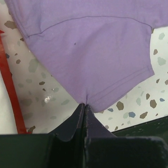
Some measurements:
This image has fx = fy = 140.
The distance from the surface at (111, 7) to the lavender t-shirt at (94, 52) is 85 mm.
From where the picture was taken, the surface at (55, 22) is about 231 mm away.
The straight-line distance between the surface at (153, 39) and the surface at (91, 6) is 128 mm.
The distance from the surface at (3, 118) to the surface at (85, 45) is 162 mm.
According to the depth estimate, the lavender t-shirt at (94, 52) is 241 mm from the camera.
